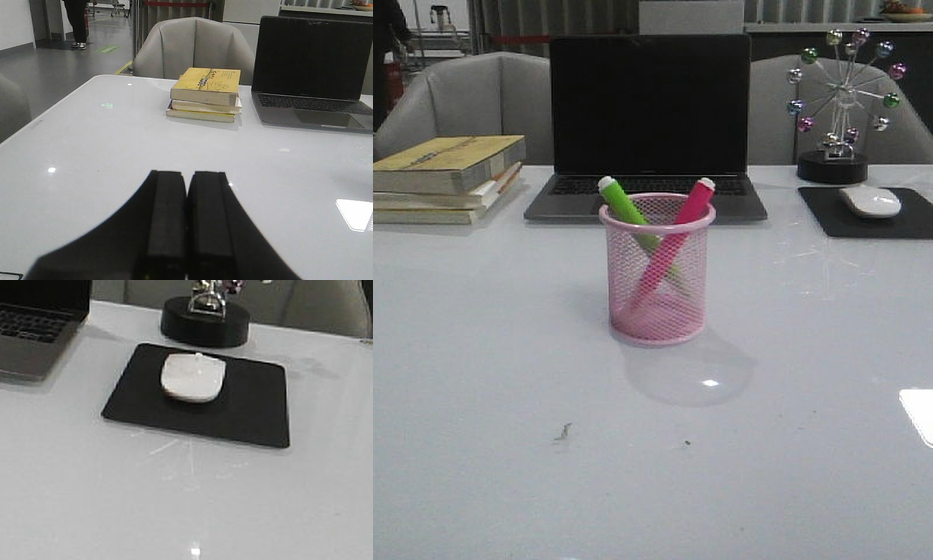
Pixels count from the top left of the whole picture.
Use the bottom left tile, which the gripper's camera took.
1. From the camera, how far is the point at (327, 332)?
a: 64.3 cm
b: 96.8 cm
b
2. How far away from the viewer does the point at (291, 535) sit?
a: 46.8 cm
b: 8.6 cm
c: 15.1 cm
d: 26.6 cm
a
3. depth of the point at (246, 291)
a: 60.4 cm
b: 104.1 cm
b
4. Who's farther from the camera here, the point at (123, 320) or the point at (192, 363)?
a: the point at (192, 363)
b: the point at (123, 320)
b
5. How much distance separates the camera from the point at (228, 377)?
a: 71.4 cm
b: 155.4 cm
a
